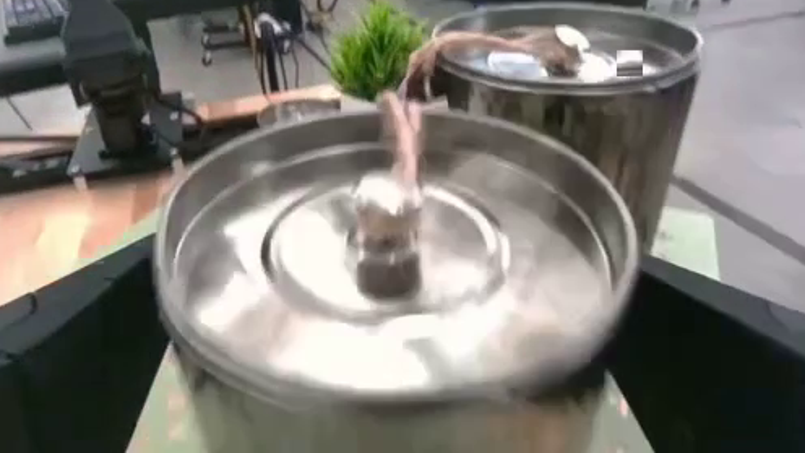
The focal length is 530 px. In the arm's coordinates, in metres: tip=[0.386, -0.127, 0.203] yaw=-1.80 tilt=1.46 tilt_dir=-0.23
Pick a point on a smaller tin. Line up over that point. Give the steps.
Smaller tin: at (378, 258)
Going straight down, the gripper lands at: (381, 251)
Error right in the picture ~ -0.002 m
Error up in the picture ~ -0.022 m
Picture right, in the arm's axes = (cos(yaw), sin(yaw)) = (cos(-1.80), sin(-1.80)) = (-0.227, -0.974)
Picture up, in the arm's axes = (-sin(yaw), cos(yaw)) = (0.974, -0.227)
Move = error right * picture right + error up * picture up = -0.002 * (-0.227, -0.974) + (-0.022) * (0.974, -0.227) = (-0.021, 0.007) m
Goal = tip + move = (0.386, -0.127) + (-0.021, 0.007) = (0.365, -0.120) m
Distance to move = sqrt((-0.021)**2 + 0.007**2) = 0.022 m
Already lined up (within 0.02 m)? 0.022 >= 0.02, so no
